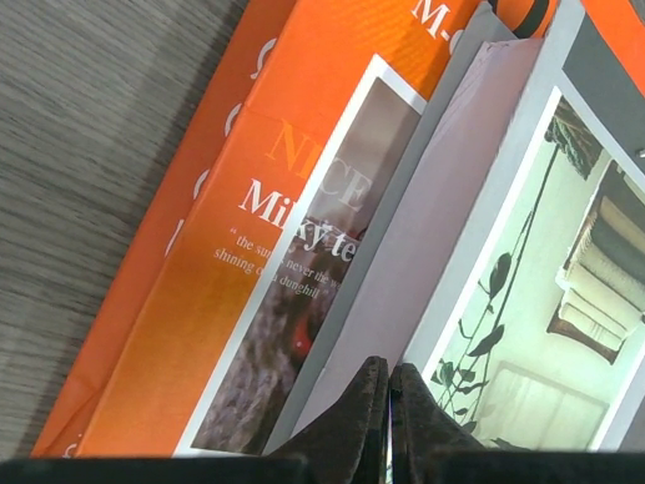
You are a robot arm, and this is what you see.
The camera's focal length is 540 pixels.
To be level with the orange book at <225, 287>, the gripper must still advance 0.019 m.
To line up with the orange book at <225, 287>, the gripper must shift left.
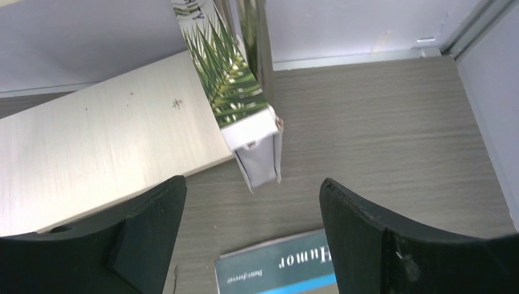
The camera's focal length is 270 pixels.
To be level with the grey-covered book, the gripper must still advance 0.022 m.
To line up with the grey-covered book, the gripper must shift right.
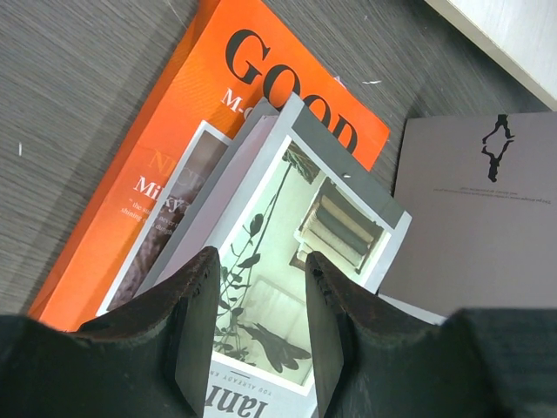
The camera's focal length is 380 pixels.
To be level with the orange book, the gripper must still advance 0.146 m.
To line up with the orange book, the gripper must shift left.
